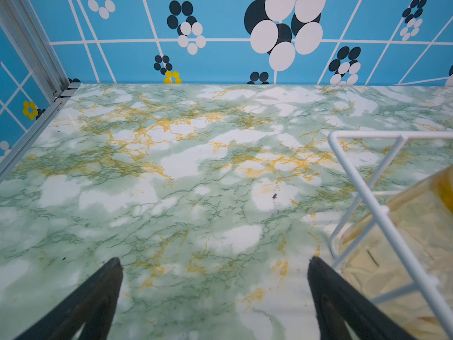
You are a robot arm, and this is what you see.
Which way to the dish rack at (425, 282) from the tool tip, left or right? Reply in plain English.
In this image, the dish rack at (425, 282) sits on the gripper's right.
